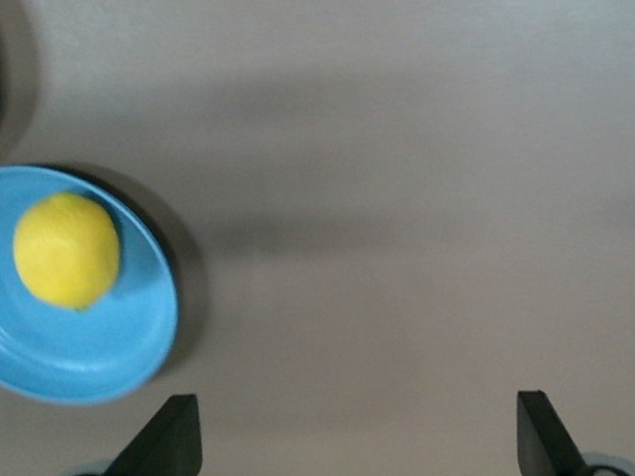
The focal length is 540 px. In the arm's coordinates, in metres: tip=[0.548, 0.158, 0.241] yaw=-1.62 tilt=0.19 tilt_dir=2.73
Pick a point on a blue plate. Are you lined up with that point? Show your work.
Blue plate: pixel (115, 355)
Spot straight below the gripper: (399, 189)
Error right in the picture ≈ -0.228 m
Error up in the picture ≈ -0.135 m
Picture right, in the arm's axes = (cos(yaw), sin(yaw)) = (cos(-1.62), sin(-1.62)) = (-0.049, -0.999)
Picture up, in the arm's axes = (-sin(yaw), cos(yaw)) = (0.999, -0.049)
Move = error right × picture right + error up × picture up = -0.228 × (-0.049, -0.999) + (-0.135) × (0.999, -0.049) = (-0.124, 0.234) m
Target = tip + move = (0.548, 0.158) + (-0.124, 0.234) = (0.424, 0.392) m
Length of the move = √((-0.124)² + 0.234²) = 0.265 m
Lined up (within 0.02 m)? 0.265 ≥ 0.02, so no
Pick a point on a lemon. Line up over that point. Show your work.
Lemon: pixel (66, 250)
Spot straight below the gripper: (399, 189)
Error right in the picture ≈ -0.223 m
Error up in the picture ≈ -0.030 m
Picture right, in the arm's axes = (cos(yaw), sin(yaw)) = (cos(-1.62), sin(-1.62)) = (-0.049, -0.999)
Picture up, in the arm's axes = (-sin(yaw), cos(yaw)) = (0.999, -0.049)
Move = error right × picture right + error up × picture up = -0.223 × (-0.049, -0.999) + (-0.030) × (0.999, -0.049) = (-0.019, 0.224) m
Target = tip + move = (0.548, 0.158) + (-0.019, 0.224) = (0.529, 0.382) m
Length of the move = √((-0.019)² + 0.224²) = 0.225 m
Already lined up (within 0.02 m)? 0.225 ≥ 0.02, so no
